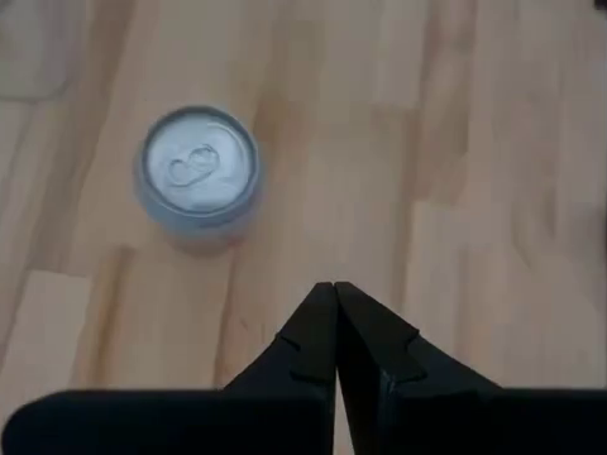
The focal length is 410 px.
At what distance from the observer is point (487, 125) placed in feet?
1.232

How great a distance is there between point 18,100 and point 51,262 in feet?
0.397

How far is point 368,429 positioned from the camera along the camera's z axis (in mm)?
73

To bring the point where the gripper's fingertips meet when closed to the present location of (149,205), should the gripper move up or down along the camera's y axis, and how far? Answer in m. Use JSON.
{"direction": "up", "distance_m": 0.030}

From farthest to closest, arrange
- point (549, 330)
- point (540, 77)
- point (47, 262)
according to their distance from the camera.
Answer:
point (540, 77)
point (549, 330)
point (47, 262)

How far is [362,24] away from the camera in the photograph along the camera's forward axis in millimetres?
363

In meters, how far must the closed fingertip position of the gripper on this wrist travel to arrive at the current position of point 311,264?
0.208

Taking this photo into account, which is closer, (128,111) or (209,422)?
(209,422)

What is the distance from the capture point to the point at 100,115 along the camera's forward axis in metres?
0.300

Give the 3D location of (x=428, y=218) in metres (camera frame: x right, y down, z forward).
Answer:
(0.104, -0.008, 0.347)

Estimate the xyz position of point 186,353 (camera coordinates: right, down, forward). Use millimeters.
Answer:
(-83, 89, 287)

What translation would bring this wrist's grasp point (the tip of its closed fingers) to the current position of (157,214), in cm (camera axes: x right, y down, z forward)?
(-7.3, -2.6, 7.5)

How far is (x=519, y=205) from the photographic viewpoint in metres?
0.369

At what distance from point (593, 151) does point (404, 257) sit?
0.748 ft

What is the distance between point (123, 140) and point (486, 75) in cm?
32.4

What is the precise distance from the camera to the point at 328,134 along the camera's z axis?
0.339 m

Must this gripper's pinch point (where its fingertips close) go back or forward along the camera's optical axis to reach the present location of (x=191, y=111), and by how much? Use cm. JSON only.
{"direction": "forward", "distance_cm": 8.4}

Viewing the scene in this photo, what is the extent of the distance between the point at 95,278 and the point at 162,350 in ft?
0.227

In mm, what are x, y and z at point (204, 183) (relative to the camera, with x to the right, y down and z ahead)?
(-46, -20, 188)

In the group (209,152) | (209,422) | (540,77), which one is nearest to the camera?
(209,422)

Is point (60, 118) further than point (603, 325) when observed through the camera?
No

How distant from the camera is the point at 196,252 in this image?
0.984ft

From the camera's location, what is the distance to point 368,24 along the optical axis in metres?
0.365

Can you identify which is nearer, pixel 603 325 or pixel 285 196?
pixel 285 196

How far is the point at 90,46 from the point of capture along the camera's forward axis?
30.6cm

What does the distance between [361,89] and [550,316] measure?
0.841 ft

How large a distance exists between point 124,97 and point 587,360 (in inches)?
17.39
